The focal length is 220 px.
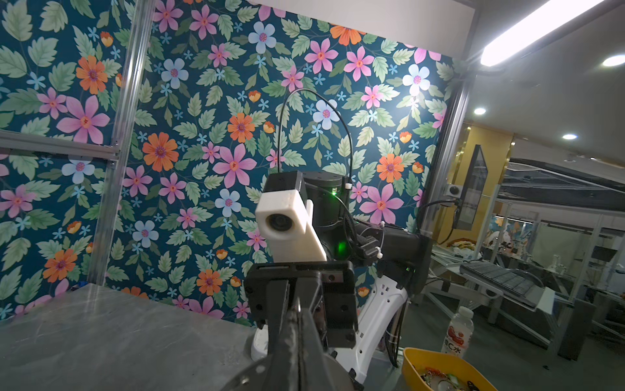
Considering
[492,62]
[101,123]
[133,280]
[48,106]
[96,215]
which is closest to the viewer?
[48,106]

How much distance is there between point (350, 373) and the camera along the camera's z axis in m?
0.422

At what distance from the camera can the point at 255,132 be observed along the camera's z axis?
719 mm

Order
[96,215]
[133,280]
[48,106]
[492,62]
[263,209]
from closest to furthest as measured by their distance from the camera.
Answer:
[263,209] → [48,106] → [492,62] → [96,215] → [133,280]

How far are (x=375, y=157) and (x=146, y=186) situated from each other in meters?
0.771

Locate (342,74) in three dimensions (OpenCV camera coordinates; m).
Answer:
(0.138, -0.370, 0.700)

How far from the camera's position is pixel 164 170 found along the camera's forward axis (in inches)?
28.80

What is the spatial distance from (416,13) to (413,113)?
0.371 meters

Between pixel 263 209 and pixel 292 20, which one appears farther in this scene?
pixel 292 20

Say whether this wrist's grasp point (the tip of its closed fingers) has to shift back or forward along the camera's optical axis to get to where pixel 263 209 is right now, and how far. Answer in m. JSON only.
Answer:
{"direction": "forward", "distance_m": 0.071}

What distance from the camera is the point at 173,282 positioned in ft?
2.486

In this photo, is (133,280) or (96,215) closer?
(96,215)

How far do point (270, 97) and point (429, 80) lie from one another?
0.517 m

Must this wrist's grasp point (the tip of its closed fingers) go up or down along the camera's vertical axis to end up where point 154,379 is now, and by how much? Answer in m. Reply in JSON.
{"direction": "down", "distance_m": 0.314}

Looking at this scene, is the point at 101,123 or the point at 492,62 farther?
the point at 101,123

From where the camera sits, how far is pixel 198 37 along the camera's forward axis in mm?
699

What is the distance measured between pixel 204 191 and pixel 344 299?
0.656 meters

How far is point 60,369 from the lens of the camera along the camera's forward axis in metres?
0.435

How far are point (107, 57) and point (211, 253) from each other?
61.4cm

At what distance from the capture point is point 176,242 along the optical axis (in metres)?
0.749

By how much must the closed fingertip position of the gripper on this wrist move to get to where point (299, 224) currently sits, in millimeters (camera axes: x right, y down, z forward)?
(0, -32, 77)

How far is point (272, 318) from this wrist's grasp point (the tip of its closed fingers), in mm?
82

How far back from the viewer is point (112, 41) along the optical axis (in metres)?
0.619

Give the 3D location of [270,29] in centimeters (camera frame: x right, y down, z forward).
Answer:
(-9.3, -49.9, 69.3)

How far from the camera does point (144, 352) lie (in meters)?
0.520

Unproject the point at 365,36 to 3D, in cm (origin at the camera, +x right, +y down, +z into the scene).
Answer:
(20.9, -47.6, 69.0)

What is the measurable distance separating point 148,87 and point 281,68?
17.20 inches
